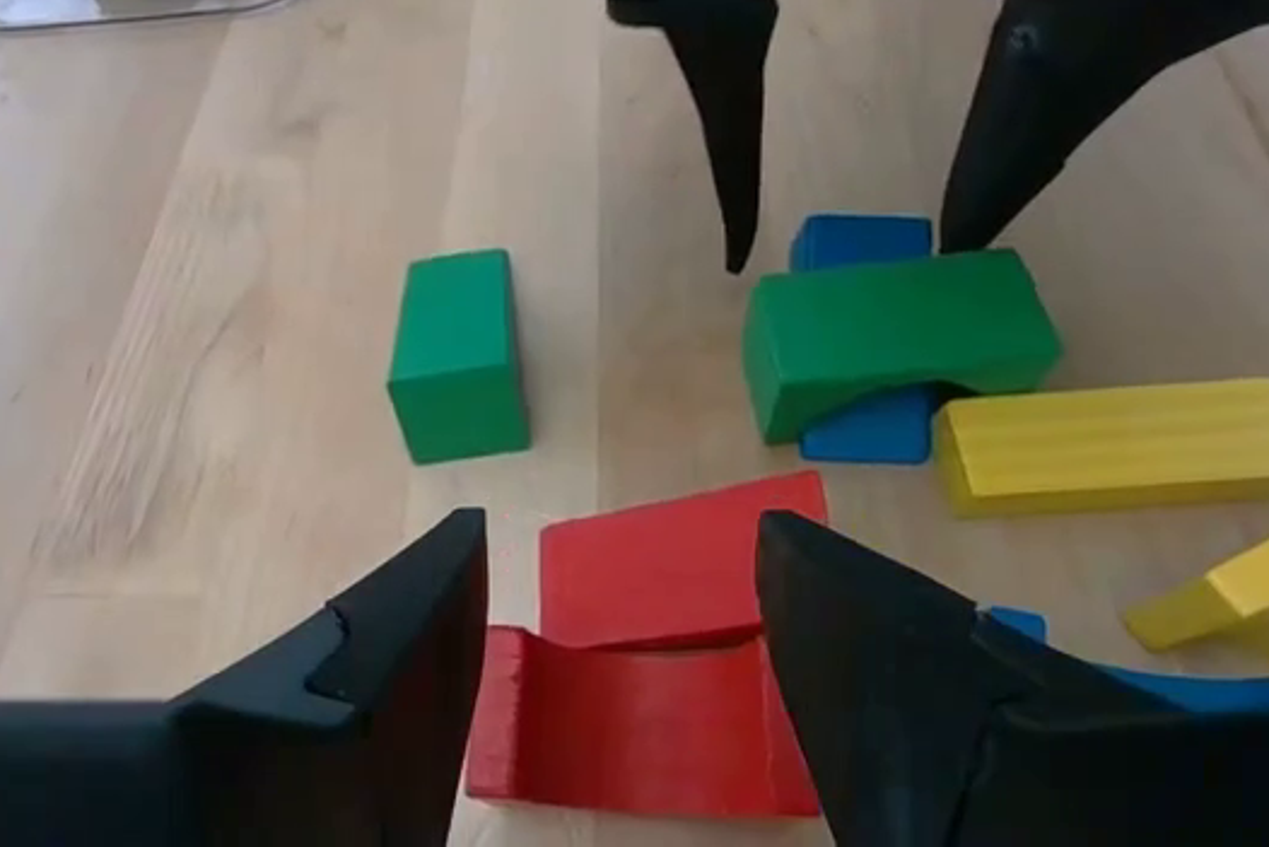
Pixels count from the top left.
Is the longer green block at <867, 329> to the left or right of the small green block at <454, 377> in the image?
right
To put the longer green block at <867, 329> at the red block at <647, 565>, which way in the frame must it move? Answer with up or down.
down
Considering only width, is the small green block at <454, 377> narrow enough to pass between fingers opened to 4 centimeters?
yes
Hey, how would you shift the red block at <647, 565> so it ends up where the small green block at <454, 377> is? Use the camera's left/right, up/down and forward/back. Measure in cm. Roughly is fine. Use signs: + is left and up and forward.
(4, 4, 1)
To reach the yellow block at <1091, 450>, which way would the longer green block at <867, 329> need to slide across the image, right or left?
right
